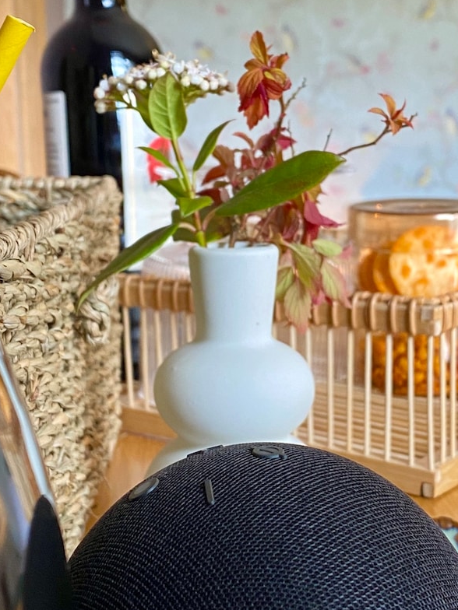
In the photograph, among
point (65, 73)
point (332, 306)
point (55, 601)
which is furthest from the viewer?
point (65, 73)

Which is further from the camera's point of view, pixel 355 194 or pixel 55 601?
pixel 355 194

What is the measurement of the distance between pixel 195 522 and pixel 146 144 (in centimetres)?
62

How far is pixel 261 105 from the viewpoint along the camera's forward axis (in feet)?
1.73

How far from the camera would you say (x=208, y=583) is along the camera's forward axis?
0.82 ft

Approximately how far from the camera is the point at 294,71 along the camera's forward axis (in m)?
2.95

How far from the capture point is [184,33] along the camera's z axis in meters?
2.93

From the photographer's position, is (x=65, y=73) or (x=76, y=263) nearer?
(x=76, y=263)

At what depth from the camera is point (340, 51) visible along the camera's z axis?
296 centimetres

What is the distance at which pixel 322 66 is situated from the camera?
2.96m

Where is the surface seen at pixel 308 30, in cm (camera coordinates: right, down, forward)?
(26, -91, 295)

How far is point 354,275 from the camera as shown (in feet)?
2.96

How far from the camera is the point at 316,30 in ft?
9.67

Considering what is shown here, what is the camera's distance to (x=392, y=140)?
3.05 m

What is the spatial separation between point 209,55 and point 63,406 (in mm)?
2571

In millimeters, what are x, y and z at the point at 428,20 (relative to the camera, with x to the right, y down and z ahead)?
(668, -951, 2971)

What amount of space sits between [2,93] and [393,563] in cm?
159

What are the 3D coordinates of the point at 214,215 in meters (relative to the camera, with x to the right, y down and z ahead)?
(-0.01, -0.05, 0.50)

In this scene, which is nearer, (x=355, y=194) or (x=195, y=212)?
(x=195, y=212)

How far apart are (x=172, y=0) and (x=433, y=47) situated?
0.88 meters

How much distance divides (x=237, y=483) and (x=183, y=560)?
0.03m

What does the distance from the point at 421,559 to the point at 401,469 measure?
0.40m

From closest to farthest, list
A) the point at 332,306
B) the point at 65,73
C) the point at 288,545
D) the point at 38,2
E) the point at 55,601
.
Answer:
the point at 55,601 < the point at 288,545 < the point at 332,306 < the point at 65,73 < the point at 38,2
